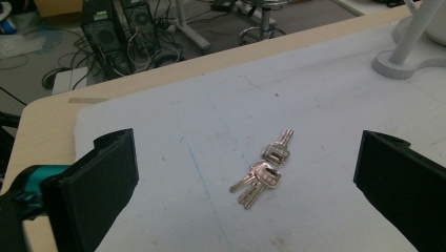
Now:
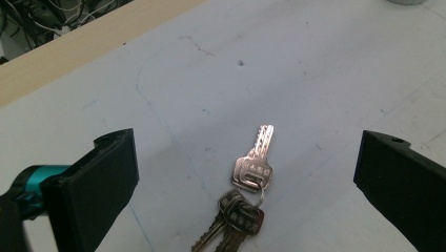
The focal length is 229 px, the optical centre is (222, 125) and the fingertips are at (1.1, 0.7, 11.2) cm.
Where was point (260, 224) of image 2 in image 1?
[277, 181]
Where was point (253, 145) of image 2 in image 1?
[278, 139]
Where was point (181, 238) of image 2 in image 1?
[224, 182]
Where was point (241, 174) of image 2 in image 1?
[268, 152]
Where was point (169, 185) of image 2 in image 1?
[221, 152]
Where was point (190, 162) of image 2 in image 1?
[236, 142]
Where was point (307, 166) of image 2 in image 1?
[314, 156]
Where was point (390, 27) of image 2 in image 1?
[381, 89]
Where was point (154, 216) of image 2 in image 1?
[208, 167]
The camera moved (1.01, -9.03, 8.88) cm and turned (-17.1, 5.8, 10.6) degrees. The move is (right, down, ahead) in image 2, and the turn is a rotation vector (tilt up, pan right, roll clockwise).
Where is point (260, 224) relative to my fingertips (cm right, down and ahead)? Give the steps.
In image 1: (277, 181)
Lens distortion: small
Without the rotation = (277, 181) rotated by (17.1, -5.8, -10.6) degrees = (255, 103)
Parallax in y = 103 - 224 = -121 px
Pixels from centre = 103 - 125 = -22 px
Depth = (focal length · move down - pixels from centre · move ahead) / parallax = (229 · (-9.03) - (-22) · 8.88) / (-121) = (-2067.87 - (-195.36)) / (-121) = -1872.51 / (-121) = 15.5 cm
Right of the camera = (x - centre x) · depth / focal length = (260 - 222) · 15.5 / 229 = 2.6 cm
Down from the camera = (y - centre y) · depth / focal length = (224 - 125) · 15.5 / 229 = 6.7 cm
Offset = (right, down, depth) - fingertips = (2.6, 6.7, 15.5) - (1.1, 0.7, 11.2) = (1.5, 6.0, 4.3) cm
Would the fingertips close on that exact spot? no
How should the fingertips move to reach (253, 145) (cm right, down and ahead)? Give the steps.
In image 1: (278, 139)
Lens distortion: small
Without the rotation = (278, 139) rotated by (17.1, -5.8, -10.6) degrees = (251, 62)
Parallax in y = 62 - 145 = -83 px
Pixels from centre = 62 - 125 = -63 px
Depth = (focal length · move down - pixels from centre · move ahead) / parallax = (229 · (-9.03) - (-63) · 8.88) / (-83) = (-2067.87 - (-559.44)) / (-83) = -1508.43 / (-83) = 18.2 cm
Right of the camera = (x - centre x) · depth / focal length = (253 - 222) · 18.2 / 229 = 2.5 cm
Down from the camera = (y - centre y) · depth / focal length = (145 - 125) · 18.2 / 229 = 1.6 cm
Offset = (right, down, depth) - fingertips = (2.5, 1.6, 18.2) - (1.1, 0.7, 11.2) = (1.4, 0.9, 7.0) cm
Would the fingertips close on that exact spot? no
